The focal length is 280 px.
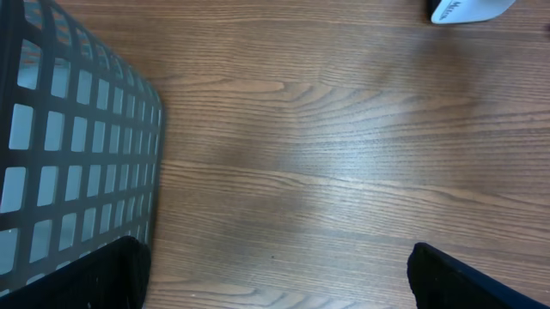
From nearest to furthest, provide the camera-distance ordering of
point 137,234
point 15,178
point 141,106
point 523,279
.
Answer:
point 15,178 → point 141,106 → point 137,234 → point 523,279

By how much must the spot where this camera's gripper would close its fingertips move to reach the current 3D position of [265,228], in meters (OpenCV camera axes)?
(-0.015, 0.067, 0.287)

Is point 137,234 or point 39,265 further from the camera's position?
point 137,234

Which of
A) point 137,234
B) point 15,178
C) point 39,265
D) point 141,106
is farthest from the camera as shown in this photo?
point 137,234

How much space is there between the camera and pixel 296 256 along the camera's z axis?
1.238ft

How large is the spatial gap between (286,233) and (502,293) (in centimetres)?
32.9

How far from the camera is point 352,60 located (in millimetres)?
380

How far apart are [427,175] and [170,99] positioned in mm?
368

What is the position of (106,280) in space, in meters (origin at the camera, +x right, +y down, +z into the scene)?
(-0.048, 0.035, 0.078)

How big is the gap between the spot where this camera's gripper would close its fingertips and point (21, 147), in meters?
0.167

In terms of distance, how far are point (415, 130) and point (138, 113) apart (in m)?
0.341

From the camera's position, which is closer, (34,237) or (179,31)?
(34,237)

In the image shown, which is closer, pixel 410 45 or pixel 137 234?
pixel 137 234

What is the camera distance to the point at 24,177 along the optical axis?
0.166 meters

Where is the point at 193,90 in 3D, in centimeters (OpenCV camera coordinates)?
(-11.8, -9.2, 39.6)

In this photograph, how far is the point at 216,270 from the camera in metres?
0.386

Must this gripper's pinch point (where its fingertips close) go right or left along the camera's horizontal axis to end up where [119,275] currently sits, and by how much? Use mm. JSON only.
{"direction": "left", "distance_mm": 47}

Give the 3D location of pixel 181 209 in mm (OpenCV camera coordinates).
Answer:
(-133, 75, 392)

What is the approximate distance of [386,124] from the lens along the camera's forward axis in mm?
373

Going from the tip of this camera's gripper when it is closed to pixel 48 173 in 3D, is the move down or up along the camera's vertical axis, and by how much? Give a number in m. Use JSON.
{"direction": "up", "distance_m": 0.021}

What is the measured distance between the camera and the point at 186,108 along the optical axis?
396 mm

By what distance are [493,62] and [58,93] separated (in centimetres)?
47.7

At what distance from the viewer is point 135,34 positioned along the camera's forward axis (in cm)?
40.6

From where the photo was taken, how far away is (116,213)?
27.1 centimetres

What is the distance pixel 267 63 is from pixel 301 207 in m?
0.205

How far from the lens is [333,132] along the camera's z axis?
0.378 m

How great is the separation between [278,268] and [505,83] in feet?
1.277
